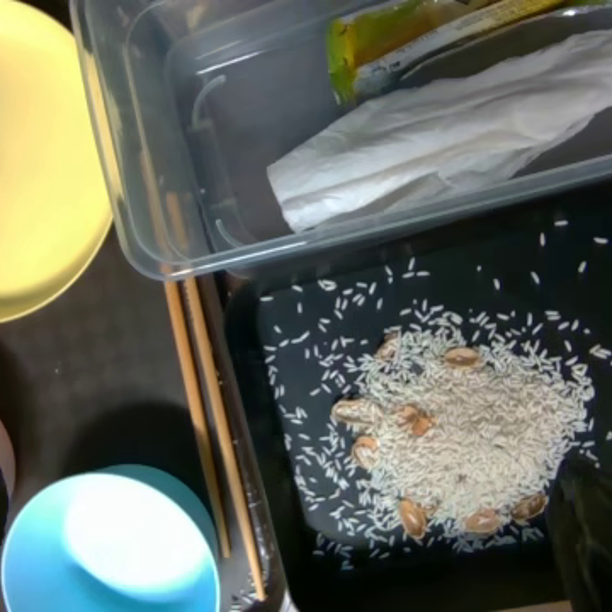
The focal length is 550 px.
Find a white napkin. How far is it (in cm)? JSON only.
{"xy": [436, 141], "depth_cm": 26.7}
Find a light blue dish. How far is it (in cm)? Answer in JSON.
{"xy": [111, 536], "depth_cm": 33.1}
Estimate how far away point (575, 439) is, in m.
0.292
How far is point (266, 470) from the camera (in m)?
0.301
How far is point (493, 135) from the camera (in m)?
0.265
